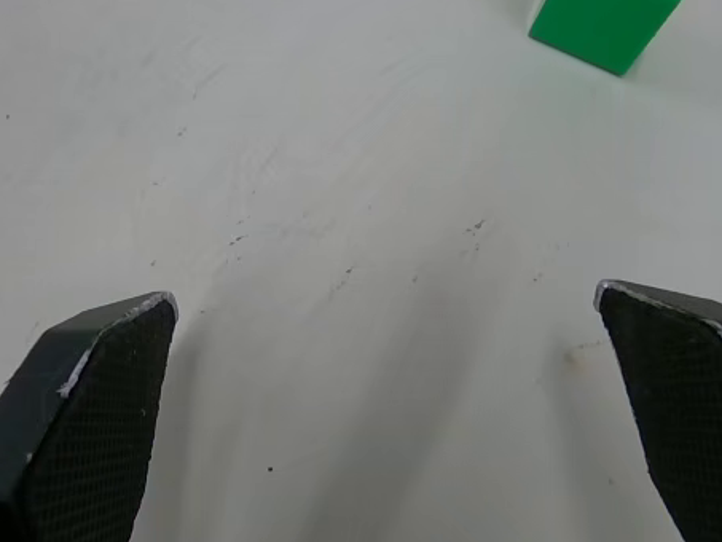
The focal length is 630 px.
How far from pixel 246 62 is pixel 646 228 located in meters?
0.101

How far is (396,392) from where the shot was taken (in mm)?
118

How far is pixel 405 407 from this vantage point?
117 mm

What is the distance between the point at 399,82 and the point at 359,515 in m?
0.101

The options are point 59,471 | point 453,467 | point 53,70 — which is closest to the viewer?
point 59,471

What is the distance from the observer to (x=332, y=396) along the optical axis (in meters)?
0.115

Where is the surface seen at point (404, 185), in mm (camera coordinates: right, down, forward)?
(9, -19, 141)

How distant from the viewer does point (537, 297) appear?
13.1cm

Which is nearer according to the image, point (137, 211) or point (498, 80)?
point (137, 211)

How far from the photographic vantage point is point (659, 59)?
0.173m

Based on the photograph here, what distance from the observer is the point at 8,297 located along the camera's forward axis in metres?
0.113

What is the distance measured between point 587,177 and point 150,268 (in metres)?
0.101

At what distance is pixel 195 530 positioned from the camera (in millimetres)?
101

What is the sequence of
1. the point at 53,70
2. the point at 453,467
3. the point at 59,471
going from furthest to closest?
the point at 53,70 → the point at 453,467 → the point at 59,471

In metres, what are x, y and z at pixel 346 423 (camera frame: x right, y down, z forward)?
(-0.003, 0.028, 0.114)

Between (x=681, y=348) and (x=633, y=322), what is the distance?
1.4 cm

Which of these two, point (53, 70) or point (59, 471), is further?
point (53, 70)

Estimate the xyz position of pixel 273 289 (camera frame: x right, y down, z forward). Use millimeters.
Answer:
(-17, 4, 123)

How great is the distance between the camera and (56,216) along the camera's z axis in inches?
4.81

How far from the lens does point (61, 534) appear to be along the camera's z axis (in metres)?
0.060

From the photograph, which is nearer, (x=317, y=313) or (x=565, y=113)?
(x=317, y=313)

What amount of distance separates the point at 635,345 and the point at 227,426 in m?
0.068

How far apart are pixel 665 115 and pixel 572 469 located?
0.099m
